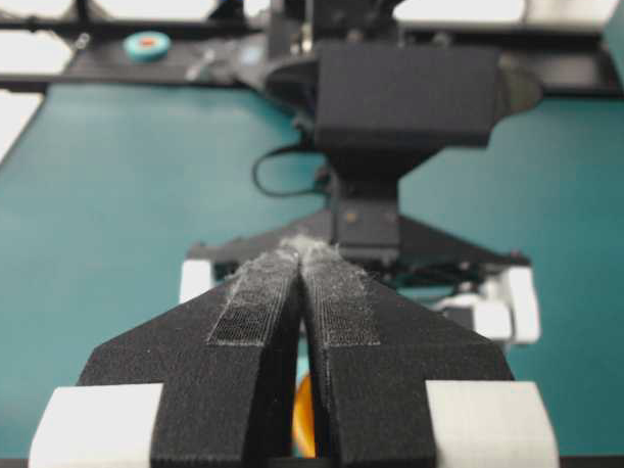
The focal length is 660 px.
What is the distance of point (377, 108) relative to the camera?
208mm

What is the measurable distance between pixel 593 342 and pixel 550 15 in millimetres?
594

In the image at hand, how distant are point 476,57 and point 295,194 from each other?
16.69 inches

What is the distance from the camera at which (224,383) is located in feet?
0.203

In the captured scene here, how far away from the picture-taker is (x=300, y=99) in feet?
0.848

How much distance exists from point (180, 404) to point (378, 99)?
0.163 m

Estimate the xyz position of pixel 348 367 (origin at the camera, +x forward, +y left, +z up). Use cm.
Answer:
(6.3, -0.4, -1.3)

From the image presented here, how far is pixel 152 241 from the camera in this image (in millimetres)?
564

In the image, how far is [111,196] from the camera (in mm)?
615

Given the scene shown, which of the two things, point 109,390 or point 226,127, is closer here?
point 109,390

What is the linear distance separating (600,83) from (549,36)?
0.115 m

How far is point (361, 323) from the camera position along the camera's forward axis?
73 mm

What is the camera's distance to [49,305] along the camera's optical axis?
0.502 meters

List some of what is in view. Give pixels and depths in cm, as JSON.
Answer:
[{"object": "tape roll", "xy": [146, 46], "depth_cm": 83.7}]

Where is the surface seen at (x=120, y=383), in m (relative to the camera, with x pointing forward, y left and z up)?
(0.062, 0.018, -0.014)

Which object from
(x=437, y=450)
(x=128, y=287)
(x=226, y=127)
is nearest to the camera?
(x=437, y=450)

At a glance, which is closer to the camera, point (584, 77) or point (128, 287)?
point (128, 287)

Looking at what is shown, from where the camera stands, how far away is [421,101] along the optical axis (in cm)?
20.7
